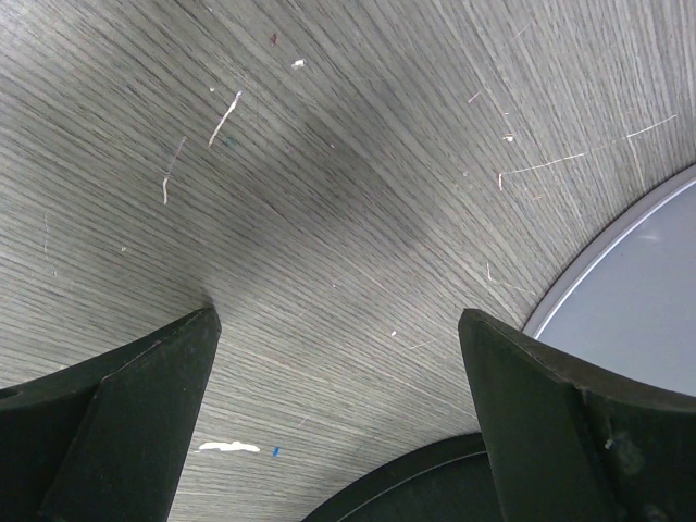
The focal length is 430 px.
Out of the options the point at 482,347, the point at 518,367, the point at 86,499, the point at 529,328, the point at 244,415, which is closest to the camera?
the point at 86,499

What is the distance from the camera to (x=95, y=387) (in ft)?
0.260

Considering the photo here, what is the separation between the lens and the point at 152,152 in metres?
0.112

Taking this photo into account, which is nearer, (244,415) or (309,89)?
(309,89)

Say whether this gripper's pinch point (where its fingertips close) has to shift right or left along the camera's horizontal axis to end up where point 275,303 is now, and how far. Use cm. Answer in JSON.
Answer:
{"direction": "left", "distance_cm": 2.3}

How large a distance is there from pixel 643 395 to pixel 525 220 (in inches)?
5.08

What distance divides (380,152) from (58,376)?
0.350 feet

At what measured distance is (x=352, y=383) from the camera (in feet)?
0.679

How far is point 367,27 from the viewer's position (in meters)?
0.116

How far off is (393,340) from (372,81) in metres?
0.118

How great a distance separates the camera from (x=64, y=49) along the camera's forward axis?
0.305 ft

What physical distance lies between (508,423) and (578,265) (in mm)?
145

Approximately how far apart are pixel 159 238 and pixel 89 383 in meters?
0.055

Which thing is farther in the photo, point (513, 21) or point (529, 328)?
point (529, 328)

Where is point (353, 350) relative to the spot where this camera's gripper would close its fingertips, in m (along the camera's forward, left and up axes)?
(0.044, -0.008, -0.020)

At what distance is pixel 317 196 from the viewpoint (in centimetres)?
14.0

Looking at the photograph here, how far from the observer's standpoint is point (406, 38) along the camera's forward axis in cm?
12.2

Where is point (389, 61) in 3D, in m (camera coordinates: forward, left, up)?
(0.124, -0.014, 0.059)

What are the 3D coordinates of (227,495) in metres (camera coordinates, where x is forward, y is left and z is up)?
(0.220, 0.059, -0.119)

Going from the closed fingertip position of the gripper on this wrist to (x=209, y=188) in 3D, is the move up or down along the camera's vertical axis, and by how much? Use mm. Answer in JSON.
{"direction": "up", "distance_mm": 40}

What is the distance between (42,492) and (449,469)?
0.826ft

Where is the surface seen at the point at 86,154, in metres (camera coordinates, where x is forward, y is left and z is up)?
(0.106, 0.064, 0.028)

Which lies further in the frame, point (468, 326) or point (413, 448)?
point (413, 448)

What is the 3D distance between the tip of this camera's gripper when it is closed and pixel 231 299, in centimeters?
3.7

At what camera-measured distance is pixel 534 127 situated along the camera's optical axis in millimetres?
160

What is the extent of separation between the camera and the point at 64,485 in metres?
0.071

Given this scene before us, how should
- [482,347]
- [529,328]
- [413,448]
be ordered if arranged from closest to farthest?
[482,347] < [529,328] < [413,448]
